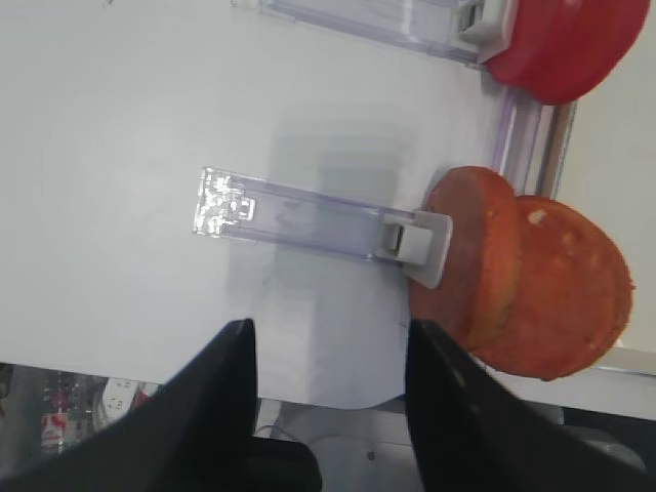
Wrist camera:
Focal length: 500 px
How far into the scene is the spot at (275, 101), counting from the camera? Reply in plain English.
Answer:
The depth of the spot at (275, 101) is 11.4 inches.
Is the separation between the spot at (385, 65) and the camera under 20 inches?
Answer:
yes
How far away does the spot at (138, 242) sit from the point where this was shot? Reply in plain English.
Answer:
From the lens, the spot at (138, 242) is about 11.3 inches away.
